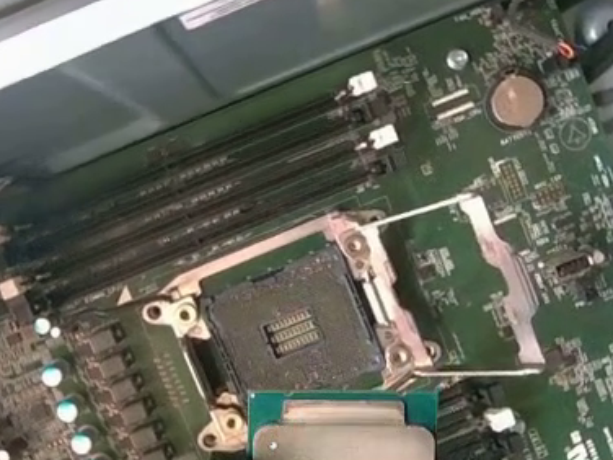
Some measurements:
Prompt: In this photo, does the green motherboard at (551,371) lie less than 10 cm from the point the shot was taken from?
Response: nope

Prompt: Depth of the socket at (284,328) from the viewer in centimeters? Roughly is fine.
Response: 25 cm

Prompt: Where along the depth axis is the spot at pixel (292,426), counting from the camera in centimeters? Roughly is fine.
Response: 15 cm

